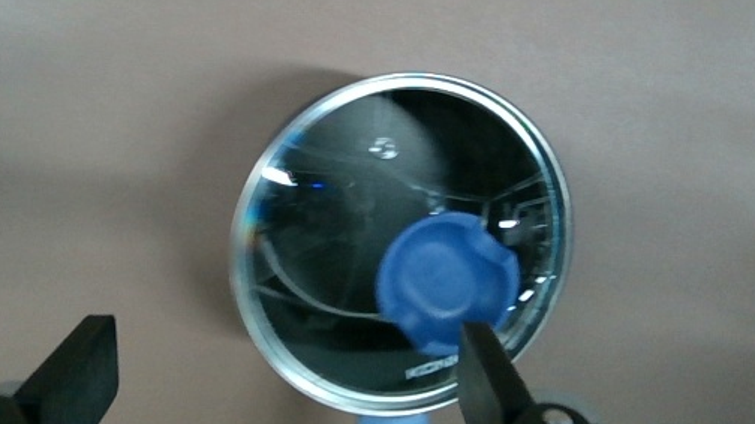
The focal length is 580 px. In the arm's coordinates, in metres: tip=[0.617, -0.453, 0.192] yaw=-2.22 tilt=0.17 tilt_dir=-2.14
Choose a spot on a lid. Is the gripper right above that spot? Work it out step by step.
Lid: at (421, 194)
Where the gripper would land: (263, 244)
Gap right in the image ≈ 0.096 m
Gap up in the image ≈ 0.011 m
Image right, in the arm's axes = (cos(yaw), sin(yaw)) = (cos(-2.22), sin(-2.22)) = (-0.605, -0.797)
Image up, in the arm's axes = (-sin(yaw), cos(yaw)) = (0.797, -0.605)
Move = gap right · image right + gap up · image up = 0.096 · (-0.605, -0.797) + 0.011 · (0.797, -0.605) = (-0.049, -0.083) m
Target = tip + move = (0.617, -0.453) + (-0.049, -0.083) = (0.568, -0.536) m
Distance to move = √((-0.049)² + (-0.083)²) = 0.096 m
Lined up (within 0.02 m)? 0.096 ≥ 0.02, so no
